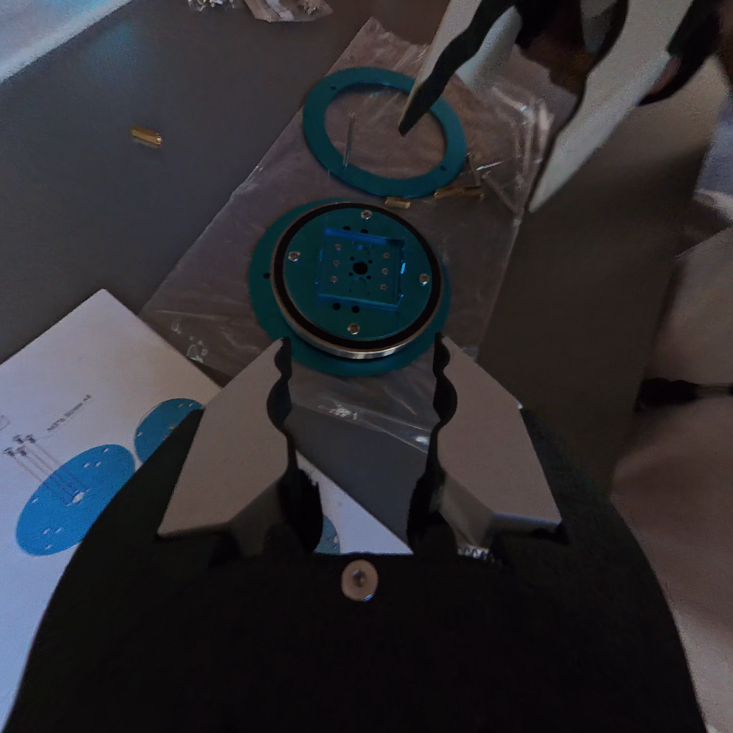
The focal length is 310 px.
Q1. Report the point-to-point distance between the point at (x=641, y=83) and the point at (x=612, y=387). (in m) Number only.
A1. 0.149

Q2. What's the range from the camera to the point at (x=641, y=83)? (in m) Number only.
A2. 0.123

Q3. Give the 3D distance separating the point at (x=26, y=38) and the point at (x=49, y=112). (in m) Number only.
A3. 0.057

